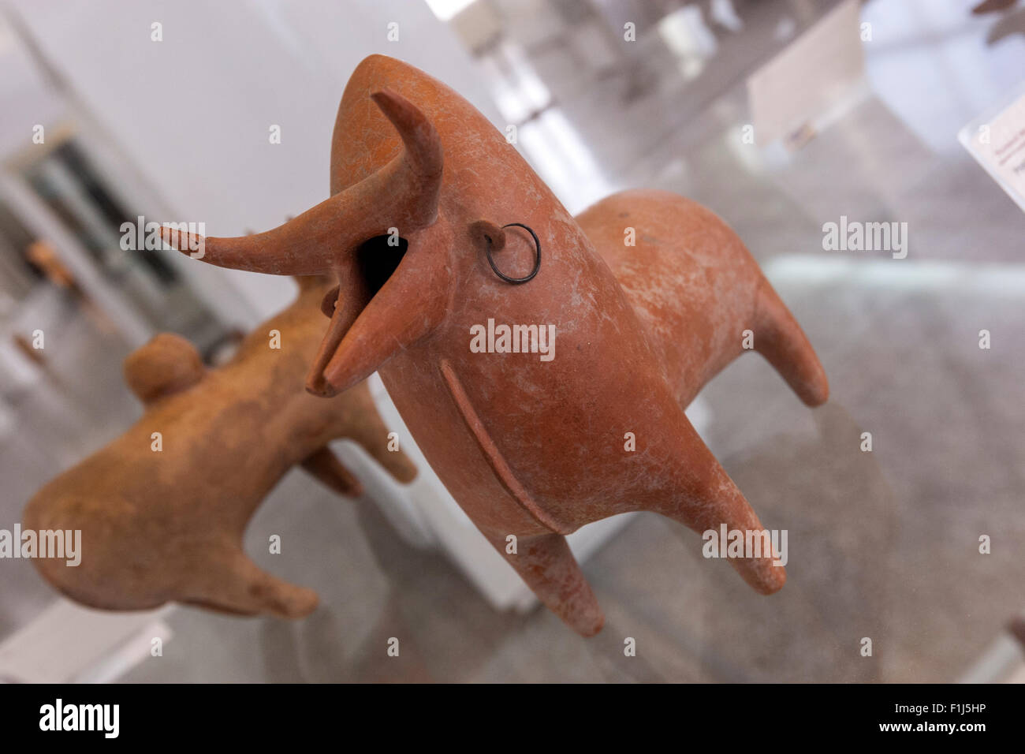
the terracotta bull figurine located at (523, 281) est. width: 116 mm
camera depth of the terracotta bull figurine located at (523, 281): 326 mm
